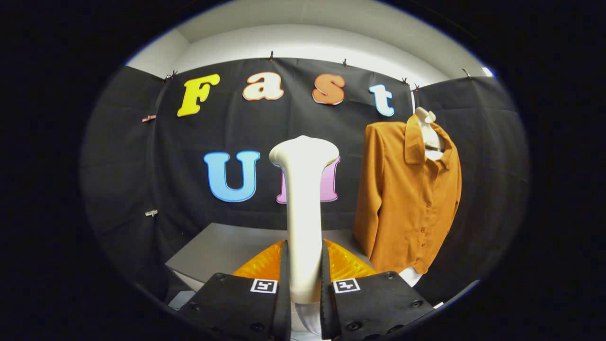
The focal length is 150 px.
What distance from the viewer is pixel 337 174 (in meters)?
0.908

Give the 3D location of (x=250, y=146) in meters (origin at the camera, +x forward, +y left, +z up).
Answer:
(0.775, 0.295, 0.188)

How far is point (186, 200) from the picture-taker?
2.364 feet

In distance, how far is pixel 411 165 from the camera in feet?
1.128

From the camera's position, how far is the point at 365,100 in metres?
0.859

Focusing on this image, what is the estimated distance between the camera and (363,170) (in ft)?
1.289

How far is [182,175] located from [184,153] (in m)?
0.150

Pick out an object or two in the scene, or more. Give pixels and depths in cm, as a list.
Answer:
- grey bench [222,251]: 35.7 cm
- steamer [303,213]: 12.8 cm
- orange shirt [409,199]: 34.9 cm

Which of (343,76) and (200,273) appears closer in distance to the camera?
(200,273)

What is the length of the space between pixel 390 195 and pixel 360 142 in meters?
0.650

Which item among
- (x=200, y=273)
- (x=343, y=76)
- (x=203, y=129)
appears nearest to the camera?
(x=200, y=273)

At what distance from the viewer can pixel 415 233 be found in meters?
0.357

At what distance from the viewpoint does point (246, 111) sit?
0.732 metres

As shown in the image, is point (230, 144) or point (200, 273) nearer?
point (200, 273)

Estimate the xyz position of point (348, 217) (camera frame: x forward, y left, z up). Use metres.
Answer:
(0.960, -0.282, -0.303)

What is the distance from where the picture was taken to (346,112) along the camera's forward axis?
85.6 centimetres

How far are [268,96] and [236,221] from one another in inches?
33.43

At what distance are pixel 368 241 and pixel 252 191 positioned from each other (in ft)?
2.145
